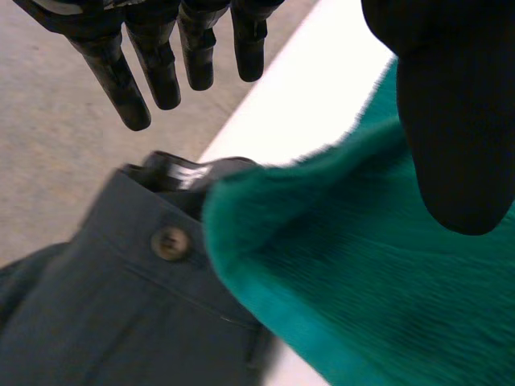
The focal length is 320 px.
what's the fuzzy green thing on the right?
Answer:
a piece of cloth, maybe a towel
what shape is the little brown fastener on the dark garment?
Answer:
round
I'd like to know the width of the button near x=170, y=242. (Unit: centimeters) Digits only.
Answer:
2
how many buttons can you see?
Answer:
there's just one button in view.
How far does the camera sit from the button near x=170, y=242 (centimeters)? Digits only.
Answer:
17
